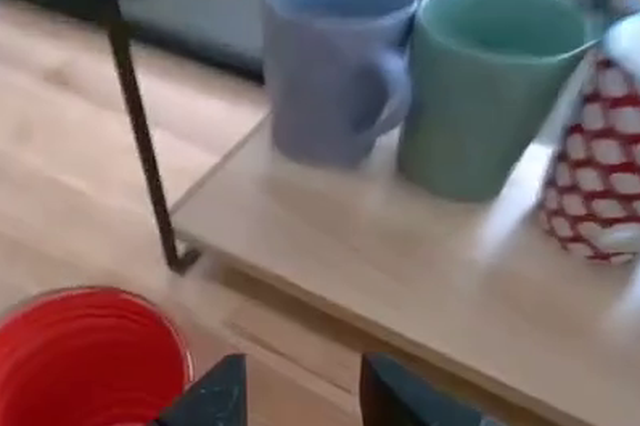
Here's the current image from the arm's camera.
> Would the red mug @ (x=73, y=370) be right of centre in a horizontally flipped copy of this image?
yes
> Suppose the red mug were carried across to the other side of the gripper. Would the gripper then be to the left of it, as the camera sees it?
yes
